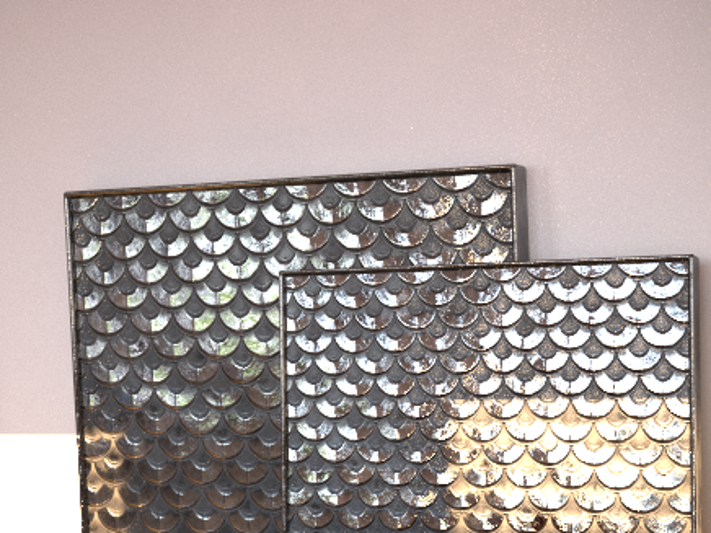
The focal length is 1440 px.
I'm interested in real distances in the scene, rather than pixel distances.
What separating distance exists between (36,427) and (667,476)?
184 cm

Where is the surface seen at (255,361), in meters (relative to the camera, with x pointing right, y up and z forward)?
(-0.26, -0.24, 3.72)

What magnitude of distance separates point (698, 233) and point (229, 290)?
1198 millimetres

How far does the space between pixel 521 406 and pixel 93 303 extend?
4.04 feet

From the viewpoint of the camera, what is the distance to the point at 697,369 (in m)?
3.23

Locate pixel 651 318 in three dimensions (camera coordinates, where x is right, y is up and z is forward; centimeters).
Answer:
(67, -12, 326)

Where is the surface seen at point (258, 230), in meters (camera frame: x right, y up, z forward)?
(-0.25, 0.09, 3.71)

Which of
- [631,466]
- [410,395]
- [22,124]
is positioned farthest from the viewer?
[22,124]

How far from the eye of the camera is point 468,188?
138 inches

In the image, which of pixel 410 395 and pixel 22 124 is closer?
pixel 410 395

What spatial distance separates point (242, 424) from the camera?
3.73 meters

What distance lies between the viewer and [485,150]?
11.7ft

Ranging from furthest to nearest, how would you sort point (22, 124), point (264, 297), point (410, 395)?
1. point (22, 124)
2. point (264, 297)
3. point (410, 395)

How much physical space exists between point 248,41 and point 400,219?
636 millimetres

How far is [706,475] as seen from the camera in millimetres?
3408

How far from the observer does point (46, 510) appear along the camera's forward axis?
412 centimetres

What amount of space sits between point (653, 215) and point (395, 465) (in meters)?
0.86

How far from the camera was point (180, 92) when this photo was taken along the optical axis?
3867 mm

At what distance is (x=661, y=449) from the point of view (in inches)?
127

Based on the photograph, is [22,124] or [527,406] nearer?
[527,406]

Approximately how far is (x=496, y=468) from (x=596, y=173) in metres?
0.75

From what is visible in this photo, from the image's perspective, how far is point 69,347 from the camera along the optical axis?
405cm

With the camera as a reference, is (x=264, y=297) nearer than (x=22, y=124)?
Yes
